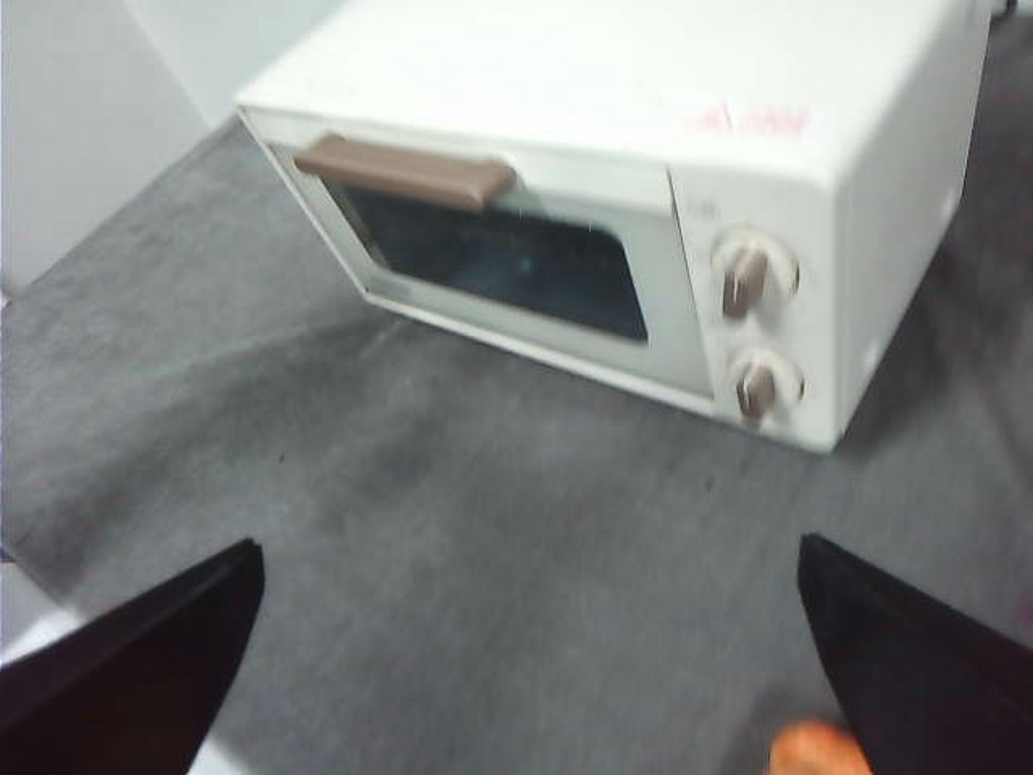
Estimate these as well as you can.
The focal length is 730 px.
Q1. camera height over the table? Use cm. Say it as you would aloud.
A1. Thirty-seven centimetres.

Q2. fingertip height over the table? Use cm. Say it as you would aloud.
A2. Twenty-six centimetres.

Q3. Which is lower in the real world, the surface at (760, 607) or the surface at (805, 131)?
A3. The surface at (760, 607).

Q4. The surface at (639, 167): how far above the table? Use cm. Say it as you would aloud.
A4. Nineteen centimetres.

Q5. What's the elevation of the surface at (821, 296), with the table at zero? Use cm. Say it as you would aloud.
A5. Fourteen centimetres.

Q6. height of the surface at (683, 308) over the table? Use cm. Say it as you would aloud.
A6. Eleven centimetres.

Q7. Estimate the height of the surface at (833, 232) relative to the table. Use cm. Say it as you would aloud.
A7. Seventeen centimetres.

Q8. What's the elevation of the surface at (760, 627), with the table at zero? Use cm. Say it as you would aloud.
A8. Zero centimetres.

